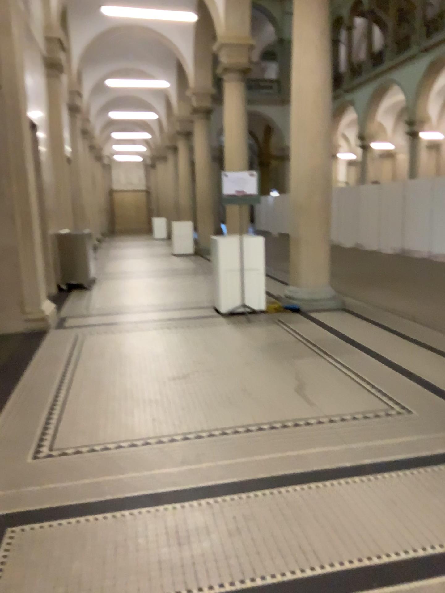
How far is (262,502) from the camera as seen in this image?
7.57 ft

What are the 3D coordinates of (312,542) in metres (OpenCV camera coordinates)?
(0.37, 1.03, 2.02)

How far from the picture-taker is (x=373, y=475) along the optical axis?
2510mm

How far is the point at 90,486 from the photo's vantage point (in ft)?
8.16

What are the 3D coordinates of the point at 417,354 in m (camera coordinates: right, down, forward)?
(1.74, 0.54, 4.36)

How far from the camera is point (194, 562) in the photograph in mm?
1938

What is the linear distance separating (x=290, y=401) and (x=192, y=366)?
1.09m

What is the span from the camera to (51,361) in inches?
177

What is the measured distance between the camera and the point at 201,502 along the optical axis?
7.63 ft

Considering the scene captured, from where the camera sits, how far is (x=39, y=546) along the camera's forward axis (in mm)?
2055

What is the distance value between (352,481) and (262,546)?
0.67 m

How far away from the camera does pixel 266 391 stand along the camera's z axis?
3645 millimetres

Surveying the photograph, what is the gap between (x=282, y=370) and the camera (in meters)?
4.08

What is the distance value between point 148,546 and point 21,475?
3.19 ft

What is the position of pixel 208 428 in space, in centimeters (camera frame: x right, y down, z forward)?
(-9, 85, 308)

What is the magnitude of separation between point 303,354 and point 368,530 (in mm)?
2446

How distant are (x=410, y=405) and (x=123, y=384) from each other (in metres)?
2.15
